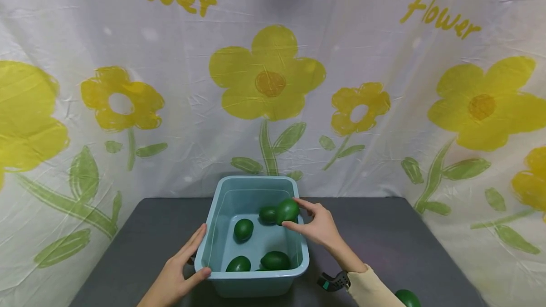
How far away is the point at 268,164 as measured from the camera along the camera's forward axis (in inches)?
29.07

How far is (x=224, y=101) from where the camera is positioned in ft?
1.838

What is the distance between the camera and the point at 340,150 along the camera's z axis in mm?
698

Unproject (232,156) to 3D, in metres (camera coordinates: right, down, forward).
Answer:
(-0.126, 0.011, 0.686)

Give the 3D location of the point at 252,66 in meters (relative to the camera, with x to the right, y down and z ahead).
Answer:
(-0.047, -0.223, 0.511)

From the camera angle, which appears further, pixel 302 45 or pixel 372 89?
pixel 372 89

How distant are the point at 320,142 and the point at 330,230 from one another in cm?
30.9

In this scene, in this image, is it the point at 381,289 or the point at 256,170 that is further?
the point at 256,170

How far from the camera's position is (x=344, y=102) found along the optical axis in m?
0.591

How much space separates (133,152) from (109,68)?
0.868 feet

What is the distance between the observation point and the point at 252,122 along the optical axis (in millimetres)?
603

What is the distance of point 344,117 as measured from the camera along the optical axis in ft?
2.018

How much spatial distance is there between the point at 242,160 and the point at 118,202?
1.222ft

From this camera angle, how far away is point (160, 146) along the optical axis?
663 millimetres

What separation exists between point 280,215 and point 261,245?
0.206 metres

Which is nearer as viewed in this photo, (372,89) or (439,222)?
(372,89)

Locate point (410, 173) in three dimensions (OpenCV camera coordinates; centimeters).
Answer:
(49.5, 7.8, 76.1)

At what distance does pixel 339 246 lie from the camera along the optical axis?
1.445ft

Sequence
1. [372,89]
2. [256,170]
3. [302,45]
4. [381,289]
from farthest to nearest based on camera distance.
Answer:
[256,170]
[372,89]
[302,45]
[381,289]

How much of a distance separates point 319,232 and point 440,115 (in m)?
0.531

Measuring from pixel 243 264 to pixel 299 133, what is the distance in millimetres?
421

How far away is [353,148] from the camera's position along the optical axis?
0.704 meters

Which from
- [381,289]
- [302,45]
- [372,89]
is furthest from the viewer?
[372,89]
